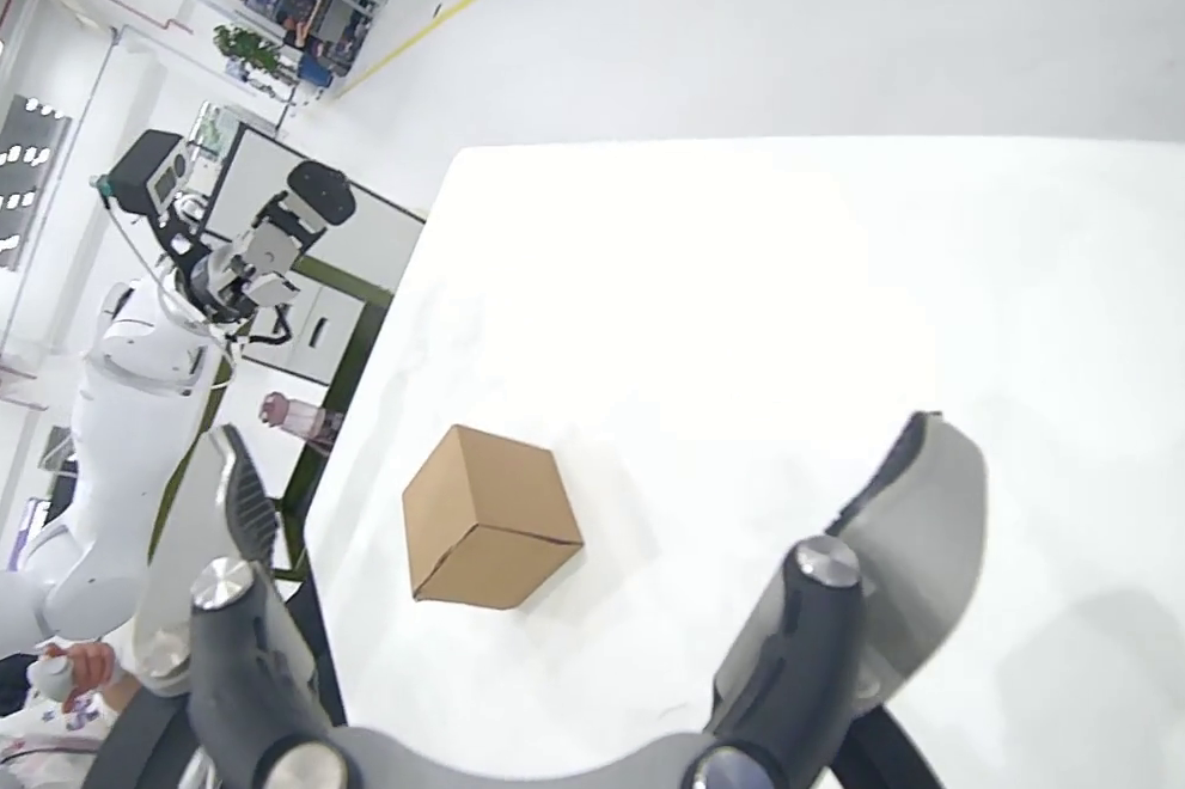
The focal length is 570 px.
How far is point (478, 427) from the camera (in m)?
0.51
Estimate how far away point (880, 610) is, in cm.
8.1
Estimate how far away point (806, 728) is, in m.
0.06
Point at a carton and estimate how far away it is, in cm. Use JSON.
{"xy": [488, 532], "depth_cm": 33.1}
